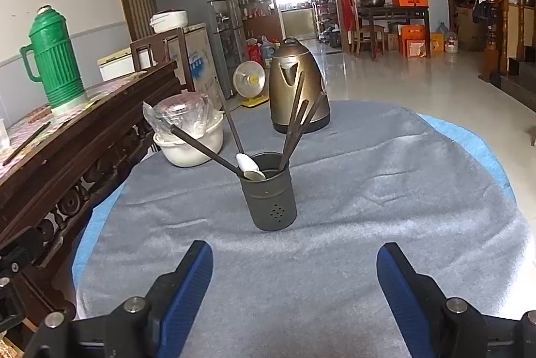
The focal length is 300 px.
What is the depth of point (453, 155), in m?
0.543
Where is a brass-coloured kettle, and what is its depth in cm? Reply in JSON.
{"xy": [313, 76], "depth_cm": 72.2}
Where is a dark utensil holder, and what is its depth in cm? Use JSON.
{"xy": [269, 193], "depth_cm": 43.6}
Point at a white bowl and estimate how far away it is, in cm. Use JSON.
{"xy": [181, 155], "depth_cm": 67.8}
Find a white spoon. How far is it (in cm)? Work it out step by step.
Location: (250, 166)
Edges: (239, 153), (257, 180)
Size in pixels = √((257 − 239)² + (180 − 153)²) = 32 px
Real size ≈ 4.8 cm
Distance from the camera = focal length × real size / size in pixels = 300 × 4.8 / 32 = 45.0 cm
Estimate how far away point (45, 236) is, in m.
0.444
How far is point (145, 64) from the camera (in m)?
1.662
